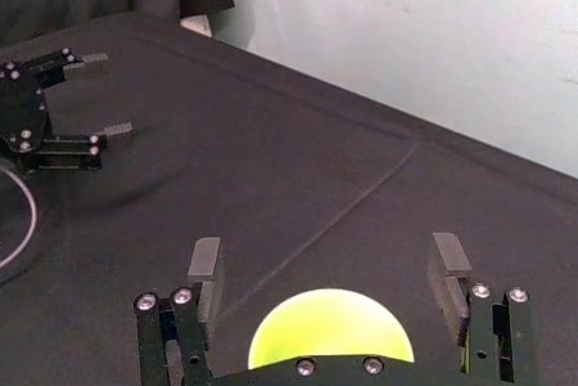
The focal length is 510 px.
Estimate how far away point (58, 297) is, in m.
0.34
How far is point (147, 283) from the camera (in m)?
0.35
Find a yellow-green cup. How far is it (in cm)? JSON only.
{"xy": [330, 328], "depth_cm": 21.9}
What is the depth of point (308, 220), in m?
0.39
